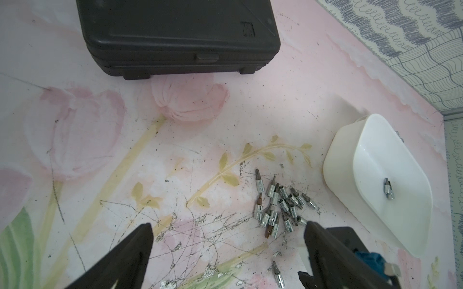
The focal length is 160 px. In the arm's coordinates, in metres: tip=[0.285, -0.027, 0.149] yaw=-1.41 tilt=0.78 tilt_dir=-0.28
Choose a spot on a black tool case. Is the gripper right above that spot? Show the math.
Black tool case: pixel (145, 37)
Spot straight below the gripper: (190, 203)
Offset right in the picture ≈ -0.062 m
Offset up in the picture ≈ 0.155 m
Picture right, in the arm's axes = (cos(yaw), sin(yaw)) = (cos(-1.41), sin(-1.41)) = (0.160, -0.987)
Picture up, in the arm's axes = (-sin(yaw), cos(yaw)) = (0.987, 0.160)
Move = offset right × picture right + offset up × picture up = -0.062 × (0.160, -0.987) + 0.155 × (0.987, 0.160) = (0.143, 0.086) m
Target = tip + move = (0.285, -0.027) + (0.143, 0.086) = (0.428, 0.059) m
Length of the move = √(0.143² + 0.086²) = 0.167 m
Lined up (within 0.02 m)? 0.167 ≥ 0.02, so no
